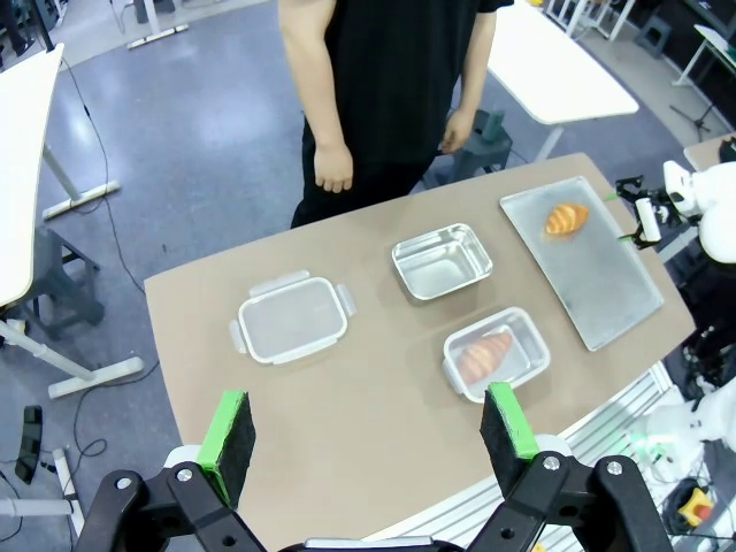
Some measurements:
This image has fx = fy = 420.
distance from camera to pixel <625, 431> in cm? Roughly is fine. Answer in a sentence.
Answer: The camera is 86 cm from pixel <625, 431>.
Give the depth of pixel <631, 116> relative to the camera. (Unit: cm) Roughly is fine. Tell me briefly.
Answer: Estimated at 274 cm.
Distance from camera to pixel <316, 36>: does it exceed 40 cm? (yes/no)
Answer: yes
how far away is pixel <327, 258> from pixel <625, 431>
(Unit: cm) Roughly is fine. Tell me briefly.
Answer: Roughly 84 cm.
